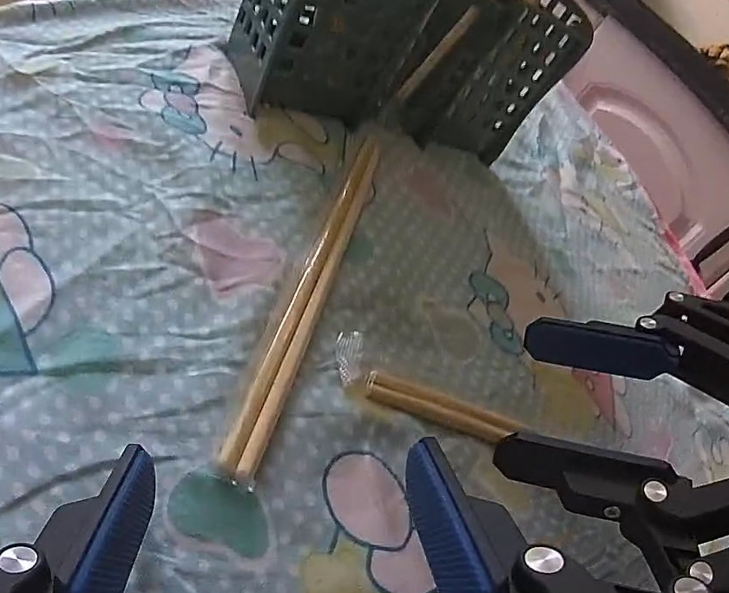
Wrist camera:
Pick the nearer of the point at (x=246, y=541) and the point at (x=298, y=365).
the point at (x=246, y=541)

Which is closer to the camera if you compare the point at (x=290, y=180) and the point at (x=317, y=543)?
the point at (x=317, y=543)

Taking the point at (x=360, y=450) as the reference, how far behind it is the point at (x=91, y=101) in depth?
3.3 cm

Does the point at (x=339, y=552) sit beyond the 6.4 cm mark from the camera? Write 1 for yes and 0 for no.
1

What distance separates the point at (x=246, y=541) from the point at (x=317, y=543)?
2.0 cm

